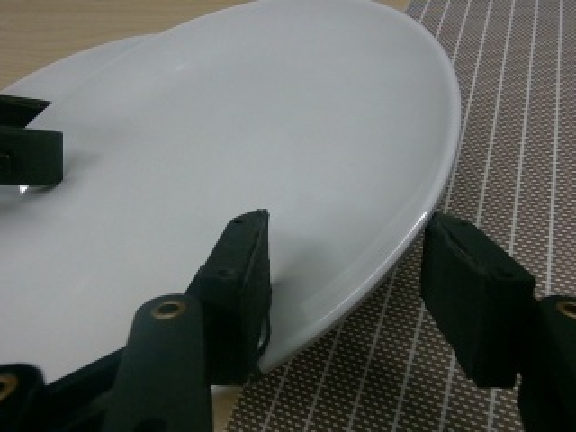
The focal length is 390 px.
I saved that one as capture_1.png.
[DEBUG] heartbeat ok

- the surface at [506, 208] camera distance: 15 cm
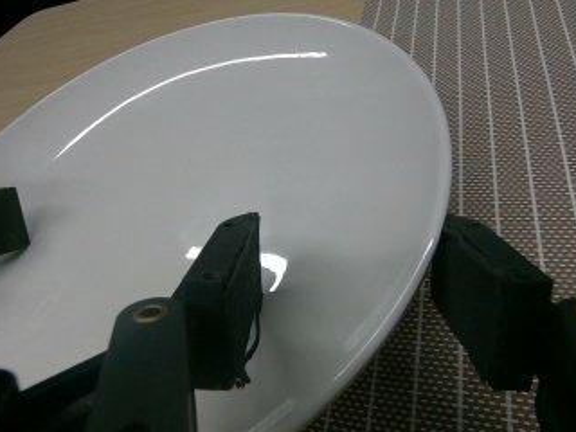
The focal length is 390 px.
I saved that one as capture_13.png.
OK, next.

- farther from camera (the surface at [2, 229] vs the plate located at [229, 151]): the plate located at [229, 151]
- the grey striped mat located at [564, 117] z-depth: 16 cm
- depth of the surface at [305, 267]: 11 cm
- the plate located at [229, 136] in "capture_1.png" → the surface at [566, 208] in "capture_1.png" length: 14 cm
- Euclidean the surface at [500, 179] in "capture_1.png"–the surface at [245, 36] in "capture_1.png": 14 cm
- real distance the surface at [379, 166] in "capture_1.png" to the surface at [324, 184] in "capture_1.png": 2 cm
